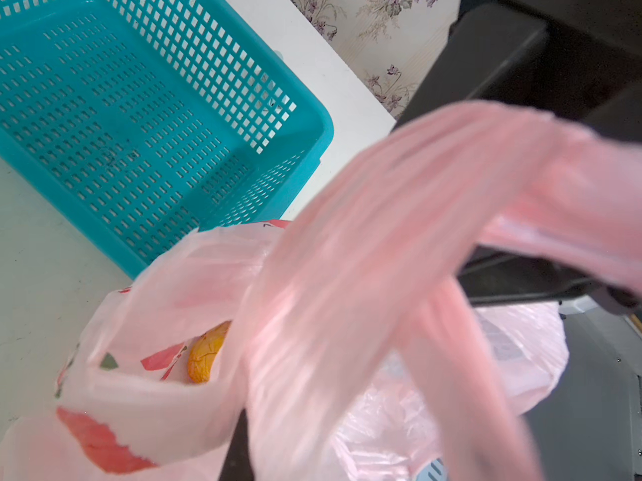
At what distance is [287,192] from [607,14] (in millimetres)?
233

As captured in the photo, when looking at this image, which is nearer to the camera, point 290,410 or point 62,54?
point 290,410

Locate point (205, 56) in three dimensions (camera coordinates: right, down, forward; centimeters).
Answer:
(-13.3, -19.6, 36.1)

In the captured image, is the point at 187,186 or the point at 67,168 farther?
the point at 187,186

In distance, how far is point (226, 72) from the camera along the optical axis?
0.366 m

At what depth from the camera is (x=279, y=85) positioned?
0.361 meters

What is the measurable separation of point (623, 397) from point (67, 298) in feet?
3.117

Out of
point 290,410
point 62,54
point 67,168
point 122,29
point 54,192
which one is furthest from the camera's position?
point 122,29

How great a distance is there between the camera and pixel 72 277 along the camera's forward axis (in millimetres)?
262

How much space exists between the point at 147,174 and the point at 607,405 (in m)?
0.853

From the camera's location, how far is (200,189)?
359 mm

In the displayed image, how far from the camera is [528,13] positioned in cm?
9.3

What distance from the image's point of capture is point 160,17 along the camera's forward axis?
0.348m

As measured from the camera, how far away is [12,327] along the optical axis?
0.226m

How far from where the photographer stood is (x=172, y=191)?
0.338 m

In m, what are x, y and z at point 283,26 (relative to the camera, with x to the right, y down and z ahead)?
(-0.066, -0.335, 0.553)

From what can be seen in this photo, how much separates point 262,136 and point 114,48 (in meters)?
0.196

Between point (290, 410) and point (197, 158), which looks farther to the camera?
point (197, 158)

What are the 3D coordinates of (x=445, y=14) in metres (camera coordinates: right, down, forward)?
(0.198, -0.350, 0.593)

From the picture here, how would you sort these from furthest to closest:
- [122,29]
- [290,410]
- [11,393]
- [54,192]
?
1. [122,29]
2. [11,393]
3. [54,192]
4. [290,410]

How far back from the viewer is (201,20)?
1.118 feet

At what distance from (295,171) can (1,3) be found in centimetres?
32.3

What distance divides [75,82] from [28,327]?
9.37 inches
